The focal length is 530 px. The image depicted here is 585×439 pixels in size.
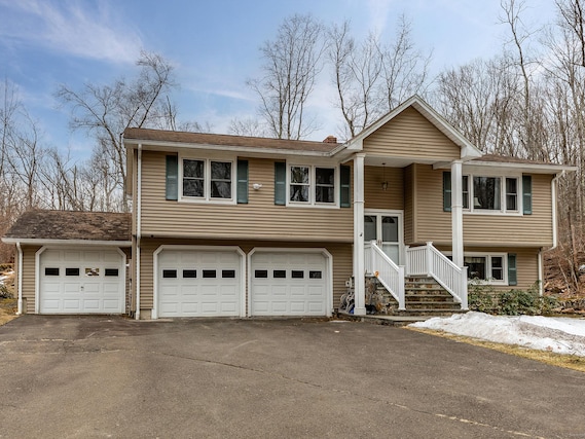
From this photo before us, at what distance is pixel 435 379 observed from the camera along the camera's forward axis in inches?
274

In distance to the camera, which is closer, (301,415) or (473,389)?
(301,415)

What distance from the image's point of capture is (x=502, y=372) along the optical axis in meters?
7.46

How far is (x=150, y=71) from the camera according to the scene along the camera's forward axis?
30912mm

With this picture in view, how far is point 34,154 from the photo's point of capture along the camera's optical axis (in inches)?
1228

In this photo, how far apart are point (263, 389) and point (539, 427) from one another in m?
3.00

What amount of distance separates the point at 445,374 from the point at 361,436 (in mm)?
3002

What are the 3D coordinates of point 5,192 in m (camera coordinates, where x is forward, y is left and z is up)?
(28.77, 15.73, 1.47)

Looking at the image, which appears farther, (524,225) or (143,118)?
(143,118)

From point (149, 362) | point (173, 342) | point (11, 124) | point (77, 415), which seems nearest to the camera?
point (77, 415)

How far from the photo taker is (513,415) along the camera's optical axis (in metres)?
5.35

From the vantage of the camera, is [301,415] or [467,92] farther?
[467,92]

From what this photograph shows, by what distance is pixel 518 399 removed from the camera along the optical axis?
5.99m

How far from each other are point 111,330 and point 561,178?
2254 centimetres

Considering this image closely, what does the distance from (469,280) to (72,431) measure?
13.6m

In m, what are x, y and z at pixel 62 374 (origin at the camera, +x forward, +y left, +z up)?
(7.06, 3.09, -2.09)

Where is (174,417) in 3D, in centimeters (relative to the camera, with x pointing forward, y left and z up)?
(519, 117, -196)

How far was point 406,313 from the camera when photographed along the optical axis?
13925 mm

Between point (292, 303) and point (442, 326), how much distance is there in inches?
215

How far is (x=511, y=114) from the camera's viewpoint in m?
28.2

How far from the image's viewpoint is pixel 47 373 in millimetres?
7123

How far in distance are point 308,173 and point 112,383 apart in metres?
10.4

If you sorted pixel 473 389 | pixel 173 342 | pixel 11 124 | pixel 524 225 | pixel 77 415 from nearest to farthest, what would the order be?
pixel 77 415 < pixel 473 389 < pixel 173 342 < pixel 524 225 < pixel 11 124
